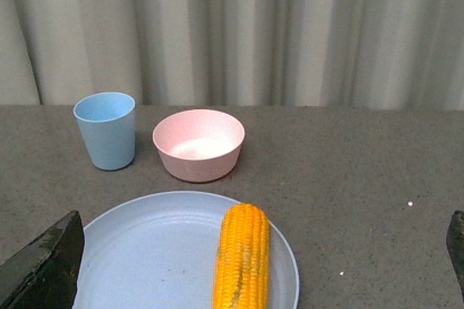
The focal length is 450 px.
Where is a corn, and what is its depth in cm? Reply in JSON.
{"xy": [240, 292], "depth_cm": 36.5}
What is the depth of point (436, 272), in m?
0.438
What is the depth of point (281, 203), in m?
0.532
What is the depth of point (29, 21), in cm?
69.3
